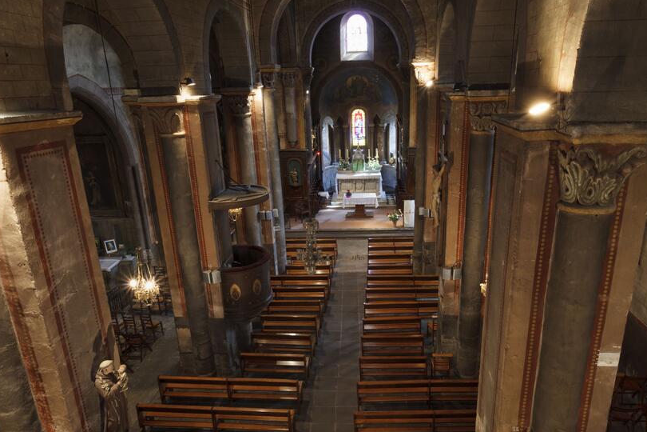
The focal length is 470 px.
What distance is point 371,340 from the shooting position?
428 inches

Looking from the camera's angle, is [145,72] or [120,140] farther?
[120,140]

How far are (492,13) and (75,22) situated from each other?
9314 millimetres

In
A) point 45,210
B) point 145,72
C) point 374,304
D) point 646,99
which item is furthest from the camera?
point 374,304

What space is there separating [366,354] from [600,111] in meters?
7.94

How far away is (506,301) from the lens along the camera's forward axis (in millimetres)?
5376

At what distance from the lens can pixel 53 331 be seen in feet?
16.8

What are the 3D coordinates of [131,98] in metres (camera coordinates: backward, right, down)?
(-8.46, -3.51, -2.15)

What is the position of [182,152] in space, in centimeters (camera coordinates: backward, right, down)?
(-880, -267, -120)

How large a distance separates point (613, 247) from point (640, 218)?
1.16 feet

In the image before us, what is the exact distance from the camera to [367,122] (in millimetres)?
27721

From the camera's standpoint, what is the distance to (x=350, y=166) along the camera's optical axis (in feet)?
87.9

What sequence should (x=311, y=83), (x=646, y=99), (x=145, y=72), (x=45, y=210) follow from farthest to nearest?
(x=311, y=83)
(x=145, y=72)
(x=45, y=210)
(x=646, y=99)

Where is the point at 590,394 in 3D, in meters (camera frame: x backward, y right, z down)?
(-4.92, 2.79, 1.87)

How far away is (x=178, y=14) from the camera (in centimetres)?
828

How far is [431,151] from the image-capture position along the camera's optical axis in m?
13.4

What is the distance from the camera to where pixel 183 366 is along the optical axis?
10406mm

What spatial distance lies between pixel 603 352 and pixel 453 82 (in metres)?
8.23

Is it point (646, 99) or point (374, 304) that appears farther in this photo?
point (374, 304)

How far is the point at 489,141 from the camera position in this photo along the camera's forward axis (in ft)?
28.9

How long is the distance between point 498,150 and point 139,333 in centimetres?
1060

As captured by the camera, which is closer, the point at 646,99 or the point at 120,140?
the point at 646,99

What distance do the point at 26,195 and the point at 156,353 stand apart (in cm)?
813
